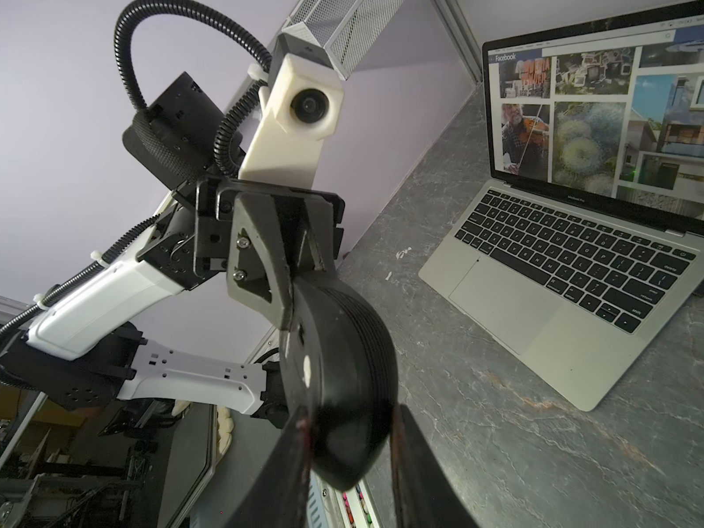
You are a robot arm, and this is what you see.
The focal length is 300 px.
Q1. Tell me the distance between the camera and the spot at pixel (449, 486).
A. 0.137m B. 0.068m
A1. B

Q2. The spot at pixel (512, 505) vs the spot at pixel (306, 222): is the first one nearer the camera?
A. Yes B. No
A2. B

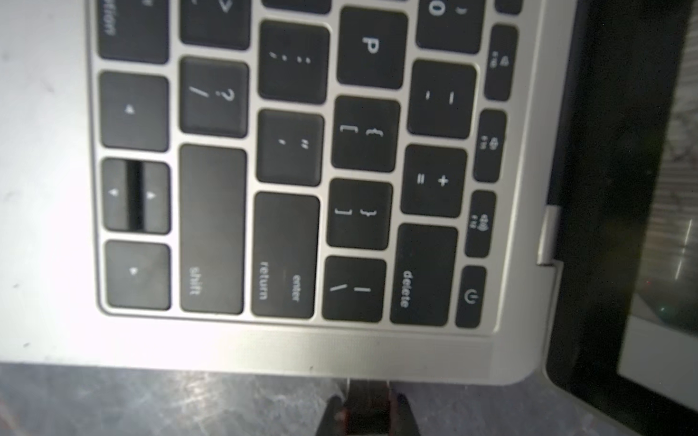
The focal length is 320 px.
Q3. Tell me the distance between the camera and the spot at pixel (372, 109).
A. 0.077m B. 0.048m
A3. A

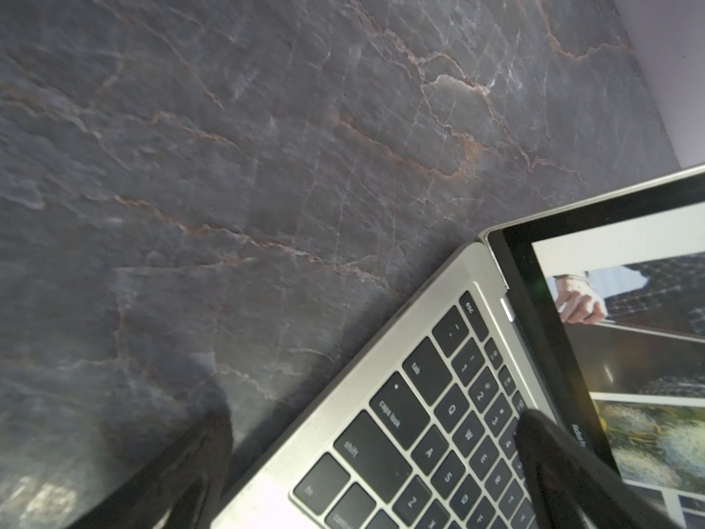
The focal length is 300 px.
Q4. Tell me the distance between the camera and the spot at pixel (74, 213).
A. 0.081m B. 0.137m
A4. A

